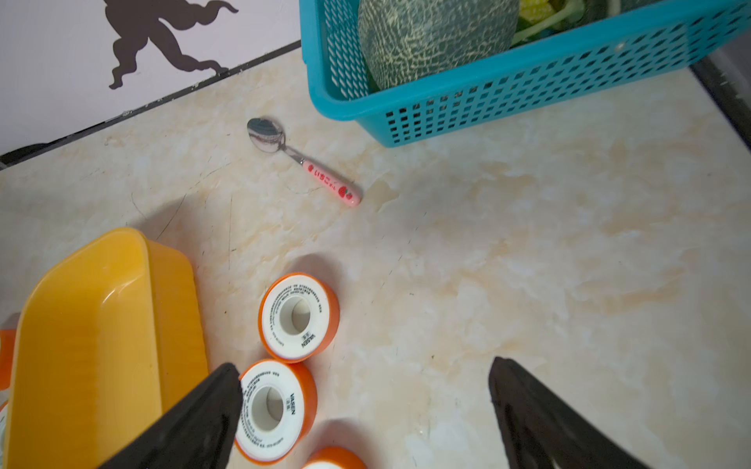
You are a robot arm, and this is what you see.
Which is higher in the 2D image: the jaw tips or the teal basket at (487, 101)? the teal basket at (487, 101)
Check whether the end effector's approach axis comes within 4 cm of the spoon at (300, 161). no
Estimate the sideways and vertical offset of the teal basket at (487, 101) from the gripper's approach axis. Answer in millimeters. right 98 mm, up 77 mm
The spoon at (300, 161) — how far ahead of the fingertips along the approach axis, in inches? 9.7 in
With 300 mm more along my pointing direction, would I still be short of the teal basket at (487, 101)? no
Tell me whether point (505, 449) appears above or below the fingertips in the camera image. below
